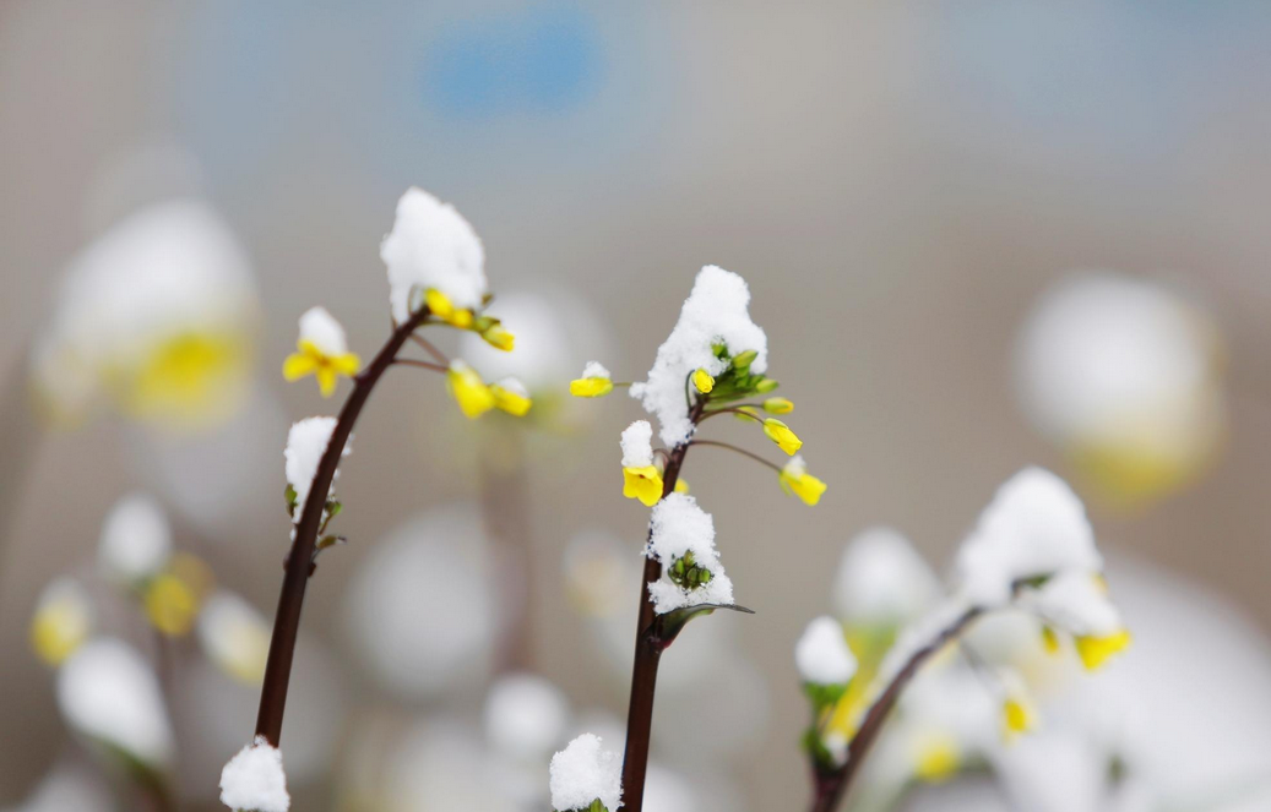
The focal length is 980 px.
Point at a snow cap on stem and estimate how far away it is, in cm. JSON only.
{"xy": [698, 348], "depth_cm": 15.8}
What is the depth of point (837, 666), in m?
0.20
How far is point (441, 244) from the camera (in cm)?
14.9
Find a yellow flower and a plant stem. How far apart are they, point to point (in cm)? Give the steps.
Yellow flower: pixel (320, 352), depth ~ 14.0 cm
Plant stem: pixel (309, 537), depth ~ 14.7 cm
Gap in the image plane ~ 2.8 cm
Depth gap = 14.7 - 14.0 = 0.7 cm
Total distance = sqrt(gap in the image plane**2 + depth gap**2) = sqrt(2.8**2 + 0.7**2) = 2.9 cm
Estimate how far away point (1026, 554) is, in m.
0.20
